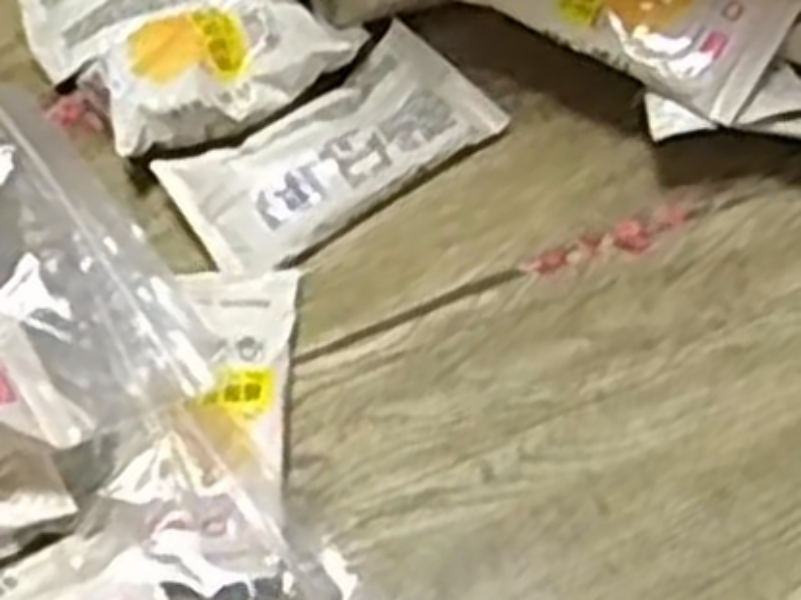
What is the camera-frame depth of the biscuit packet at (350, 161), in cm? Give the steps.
Opposite edges: (193, 235), (466, 76)
True span across the view: about 13.0 cm
Apparent span = sqrt((466 - 193)^2 + (235 - 76)^2) = 316 px
Focal length: about 1470 px
Distance = focal length * true span / apparent span = 1470 * 13.0 / 316 = 60.5 cm
